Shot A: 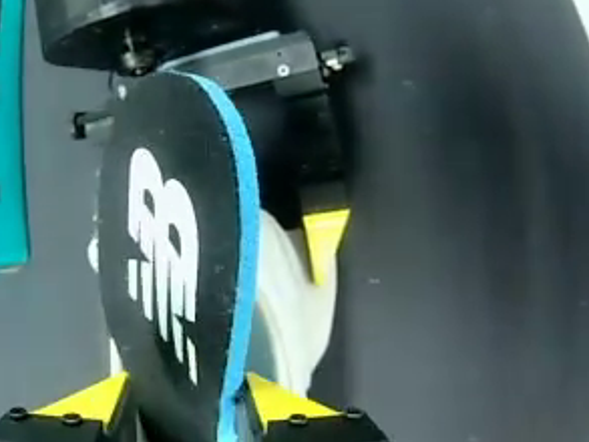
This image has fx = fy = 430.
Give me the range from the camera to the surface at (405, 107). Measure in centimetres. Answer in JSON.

{"result_cm": 21}

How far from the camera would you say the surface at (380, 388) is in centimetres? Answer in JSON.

{"result_cm": 22}

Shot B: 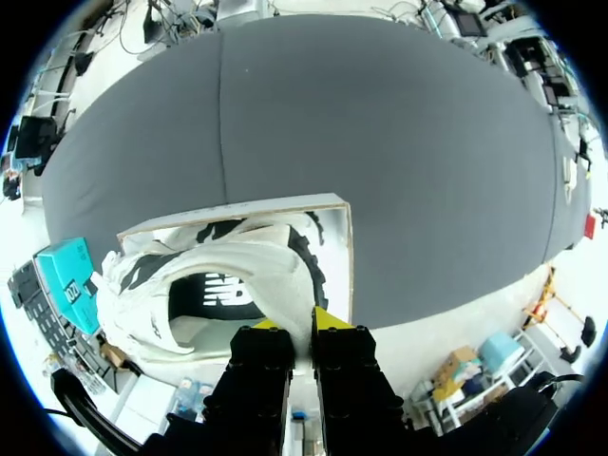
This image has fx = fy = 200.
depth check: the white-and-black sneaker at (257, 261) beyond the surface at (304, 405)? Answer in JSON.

{"result": false}

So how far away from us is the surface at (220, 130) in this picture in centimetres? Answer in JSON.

{"result_cm": 28}

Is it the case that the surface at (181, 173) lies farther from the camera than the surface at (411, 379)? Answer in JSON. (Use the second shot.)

{"result": false}

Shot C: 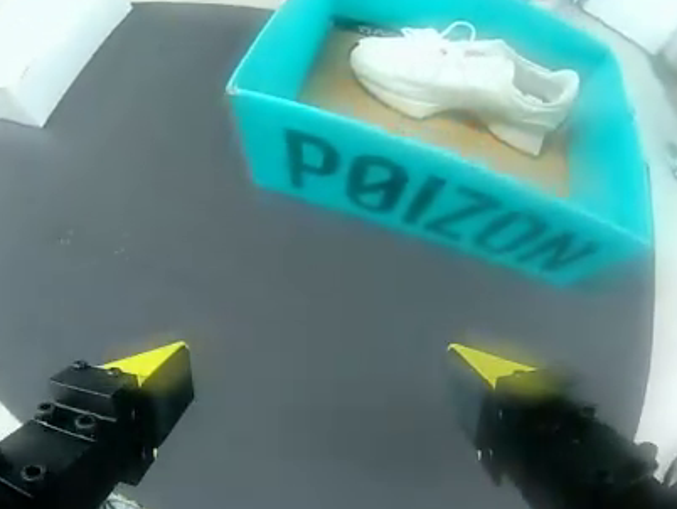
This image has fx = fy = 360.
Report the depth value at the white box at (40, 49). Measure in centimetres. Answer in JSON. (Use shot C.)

{"result_cm": 32}

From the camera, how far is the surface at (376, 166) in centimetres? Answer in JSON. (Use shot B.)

{"result_cm": 30}

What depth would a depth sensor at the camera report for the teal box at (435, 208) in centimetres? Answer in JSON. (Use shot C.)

{"result_cm": 31}

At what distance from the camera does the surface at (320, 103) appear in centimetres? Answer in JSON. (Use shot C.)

{"result_cm": 41}

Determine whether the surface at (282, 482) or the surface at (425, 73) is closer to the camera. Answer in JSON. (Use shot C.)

{"result": "surface at (282, 482)"}

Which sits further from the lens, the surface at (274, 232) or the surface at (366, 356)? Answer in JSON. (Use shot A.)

{"result": "surface at (366, 356)"}

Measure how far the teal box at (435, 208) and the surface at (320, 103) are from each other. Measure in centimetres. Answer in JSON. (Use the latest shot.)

{"result_cm": 21}

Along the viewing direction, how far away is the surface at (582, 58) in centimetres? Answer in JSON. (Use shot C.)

{"result_cm": 34}

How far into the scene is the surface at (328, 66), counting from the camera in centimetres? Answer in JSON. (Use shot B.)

{"result_cm": 25}

